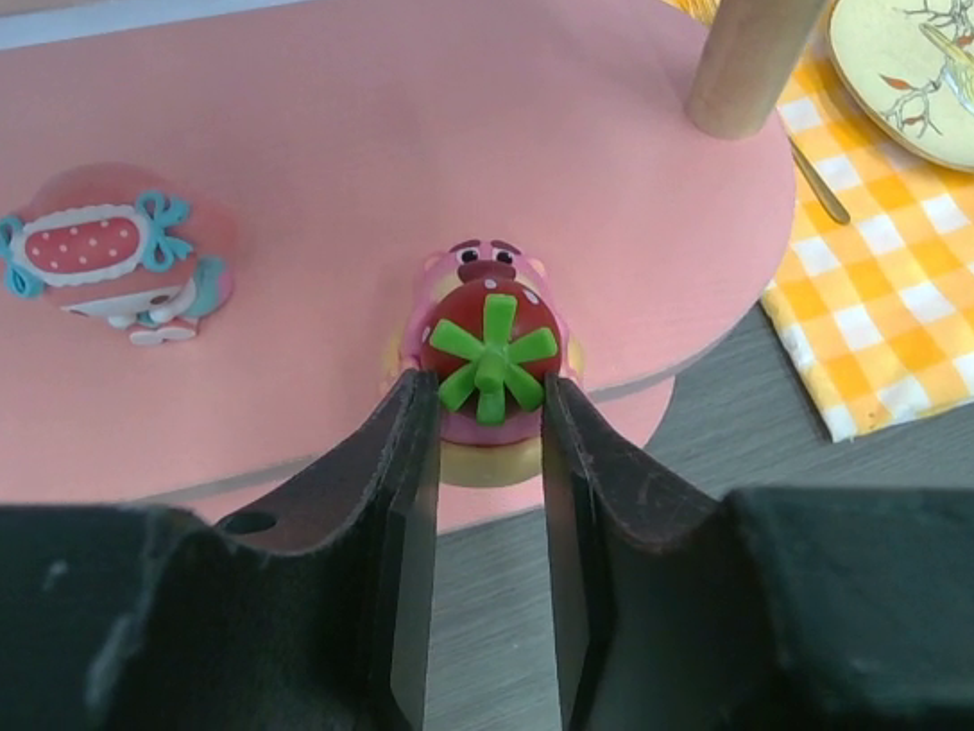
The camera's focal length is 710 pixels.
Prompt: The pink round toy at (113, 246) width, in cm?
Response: The pink round toy at (113, 246): about 4.0cm.

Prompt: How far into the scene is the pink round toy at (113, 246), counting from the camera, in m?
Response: I'd say 0.164m.

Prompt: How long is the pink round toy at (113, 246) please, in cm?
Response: I'd guess 5.7cm.

